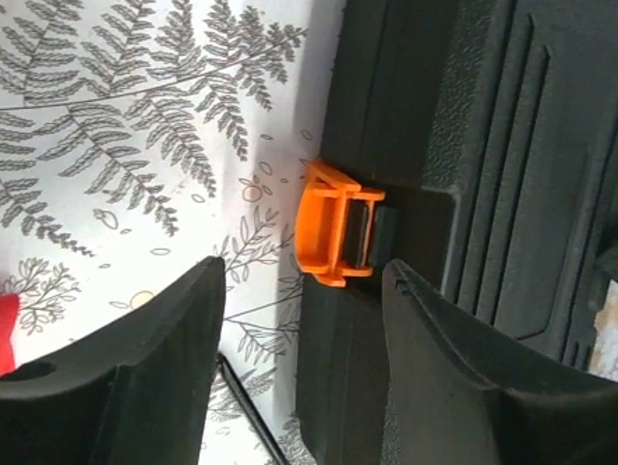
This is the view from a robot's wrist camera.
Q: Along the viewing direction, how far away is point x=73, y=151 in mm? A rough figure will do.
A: 167
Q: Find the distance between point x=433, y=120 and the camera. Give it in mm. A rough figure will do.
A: 165
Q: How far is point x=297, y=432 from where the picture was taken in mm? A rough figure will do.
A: 258
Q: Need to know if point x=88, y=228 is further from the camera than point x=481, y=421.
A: Yes.
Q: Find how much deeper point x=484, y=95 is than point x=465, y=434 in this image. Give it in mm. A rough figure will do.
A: 95
